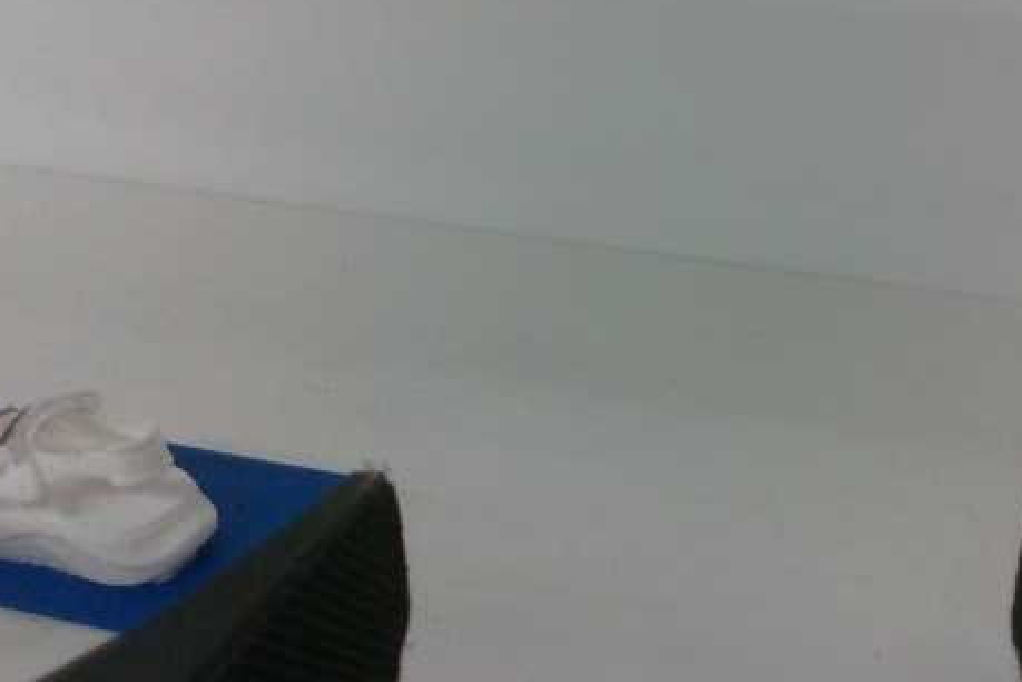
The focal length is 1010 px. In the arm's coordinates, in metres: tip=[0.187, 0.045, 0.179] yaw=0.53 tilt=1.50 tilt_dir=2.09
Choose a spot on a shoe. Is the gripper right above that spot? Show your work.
Shoe: at (65, 504)
Spot straight below the gripper: below the picture
Error right in the picture ≈ -0.205 m
Error up in the picture ≈ 0.201 m
Picture right, in the arm's axes = (cos(yaw), sin(yaw)) = (cos(0.53), sin(0.53)) = (0.863, 0.506)
Picture up, in the arm's axes = (-sin(yaw), cos(yaw)) = (-0.506, 0.863)
Move = error right * picture right + error up * picture up = -0.205 * (0.863, 0.506) + 0.201 * (-0.506, 0.863) = (-0.279, 0.070) m
New position = tip + move = (0.187, 0.045) + (-0.279, 0.070) = (-0.092, 0.115) m
Distance to move = sqrt((-0.279)^2 + 0.070^2) = 0.288 m
Lined up (within 0.02 m)? 0.288 >= 0.02, so no
